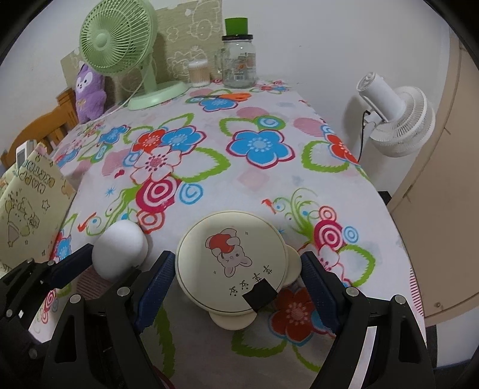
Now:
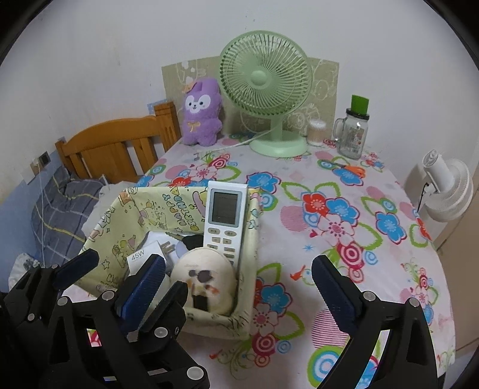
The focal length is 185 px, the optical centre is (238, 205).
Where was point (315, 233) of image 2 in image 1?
[121, 173]
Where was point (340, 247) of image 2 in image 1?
[147, 184]
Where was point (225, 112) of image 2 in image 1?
[114, 83]
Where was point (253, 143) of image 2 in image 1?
[130, 102]
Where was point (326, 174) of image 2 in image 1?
[187, 107]
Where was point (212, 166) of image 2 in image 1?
[86, 136]
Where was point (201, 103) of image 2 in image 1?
[85, 81]
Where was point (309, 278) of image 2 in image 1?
[93, 227]
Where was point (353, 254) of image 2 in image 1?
[161, 191]
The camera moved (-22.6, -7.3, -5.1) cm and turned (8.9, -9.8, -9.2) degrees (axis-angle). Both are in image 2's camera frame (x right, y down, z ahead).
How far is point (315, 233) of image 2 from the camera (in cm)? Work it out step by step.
In image 1: (121, 173)
Lens distortion: too large to triangulate
Depth by eye: about 27.4 cm
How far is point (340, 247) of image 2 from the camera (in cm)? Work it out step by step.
In image 1: (147, 184)
Lens distortion: too large to triangulate
Depth by eye: about 25.4 cm
